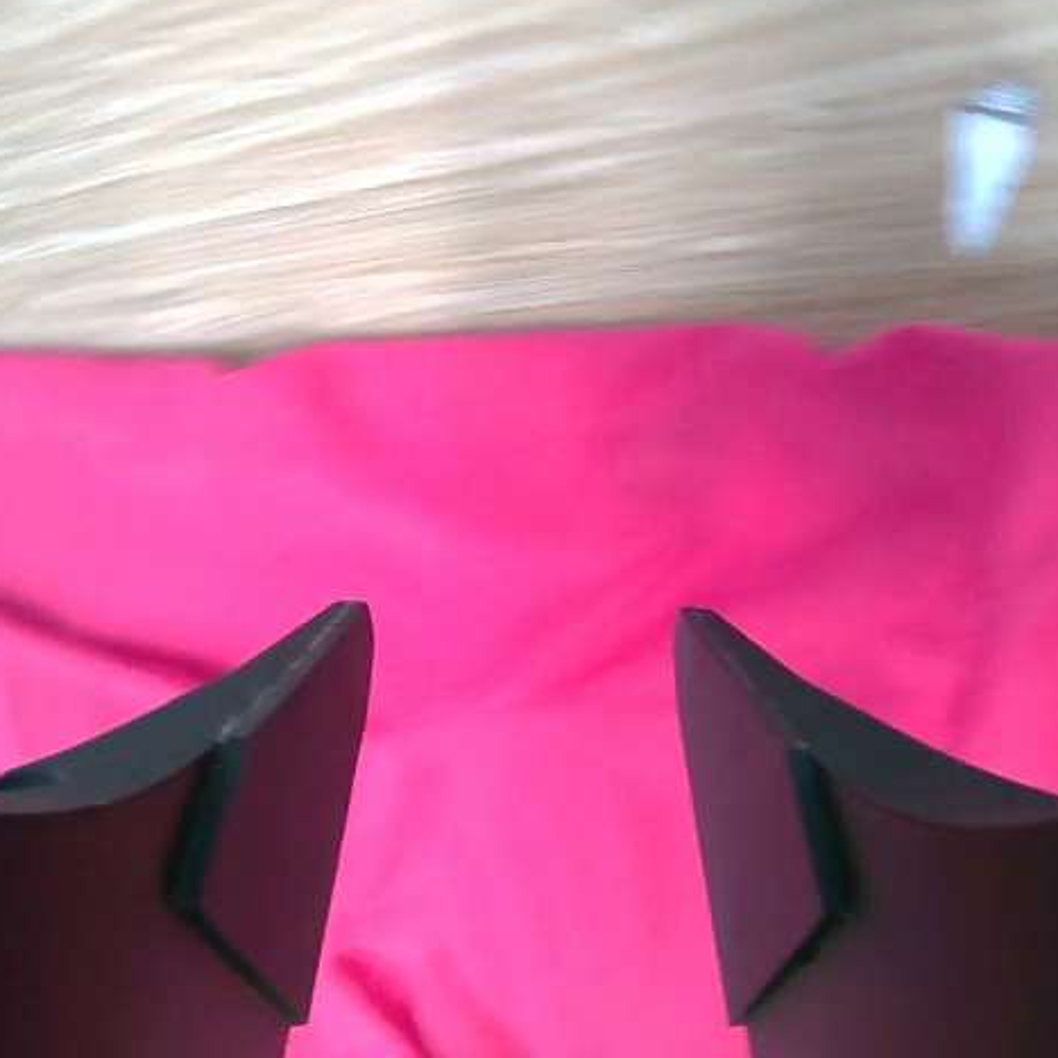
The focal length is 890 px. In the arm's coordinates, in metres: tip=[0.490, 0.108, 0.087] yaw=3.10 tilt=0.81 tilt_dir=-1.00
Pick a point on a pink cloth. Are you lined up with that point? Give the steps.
Pink cloth: pixel (986, 535)
Where the gripper would land if lowered straight down: (659, 538)
Offset right in the image ≈ 0.066 m
Offset up in the image ≈ 0.010 m
Image right, in the arm's axes = (cos(yaw), sin(yaw)) = (cos(3.10), sin(3.10)) = (-0.999, 0.042)
Image up, in the arm's axes = (-sin(yaw), cos(yaw)) = (-0.042, -0.999)
Move = offset right * image right + offset up * image up = 0.066 * (-0.999, 0.042) + 0.010 * (-0.042, -0.999) = (-0.066, -0.007) m
Target = tip + move = (0.490, 0.108) + (-0.066, -0.007) = (0.424, 0.101) m
Length of the move = sqrt((-0.066)^2 + (-0.007)^2) = 0.066 m
Lined up (within 0.02 m)? 0.066 >= 0.02, so no
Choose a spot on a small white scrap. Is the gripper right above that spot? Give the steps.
Small white scrap: pixel (995, 128)
Where the gripper would land if lowered straight down: (659, 538)
Offset right in the image ≈ 0.059 m
Offset up in the image ≈ 0.083 m
Image right, in the arm's axes = (cos(yaw), sin(yaw)) = (cos(3.10), sin(3.10)) = (-0.999, 0.042)
Image up, in the arm's axes = (-sin(yaw), cos(yaw)) = (-0.042, -0.999)
Move = offset right * image right + offset up * image up = 0.059 * (-0.999, 0.042) + 0.083 * (-0.042, -0.999) = (-0.062, -0.080) m
Target = tip + move = (0.490, 0.108) + (-0.062, -0.080) = (0.428, 0.028) m
Length of the move = sqrt((-0.062)^2 + (-0.080)^2) = 0.101 m
Lined up (within 0.02 m)? 0.101 >= 0.02, so no
